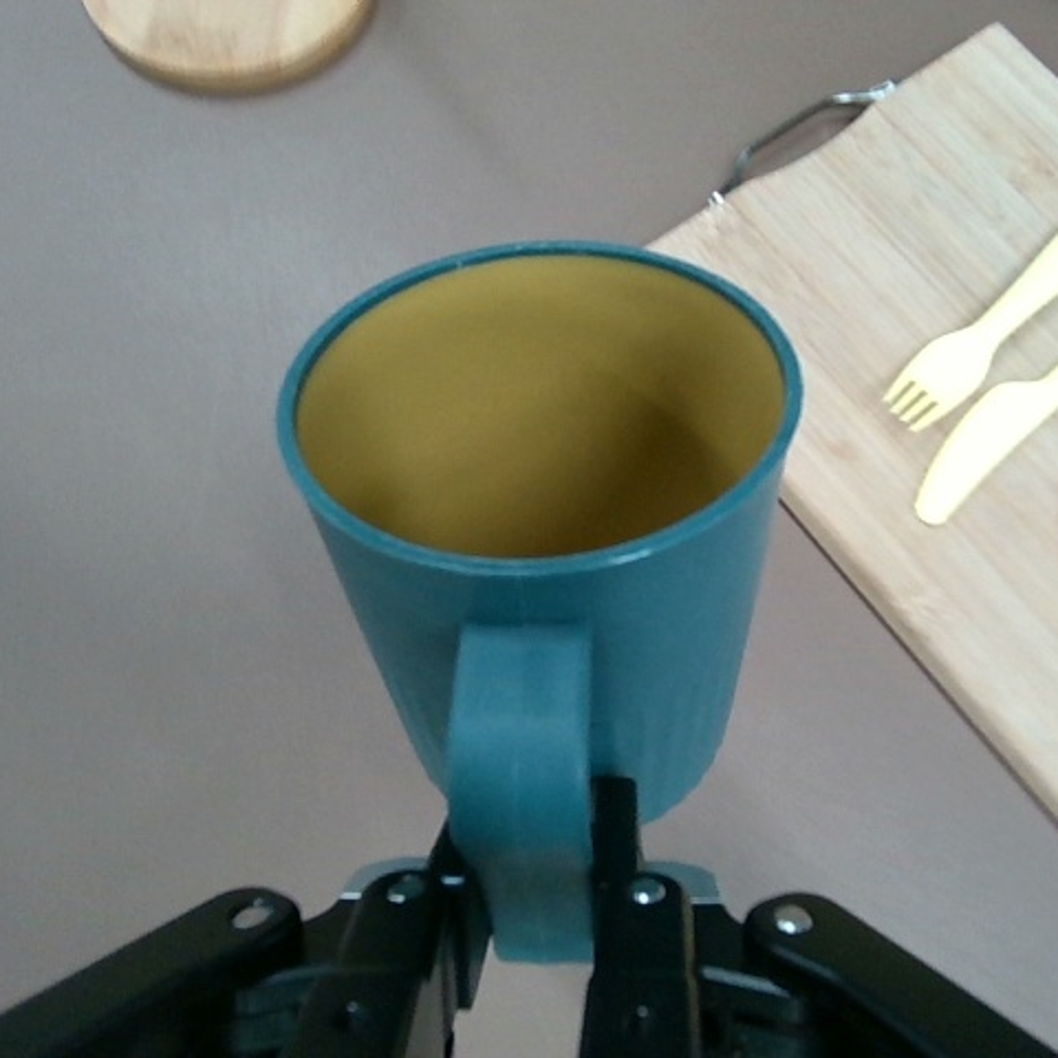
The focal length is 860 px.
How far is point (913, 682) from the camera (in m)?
0.332
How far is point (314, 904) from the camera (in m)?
0.299
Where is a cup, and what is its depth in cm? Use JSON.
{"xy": [536, 435], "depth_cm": 17.5}
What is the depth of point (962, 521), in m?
0.335
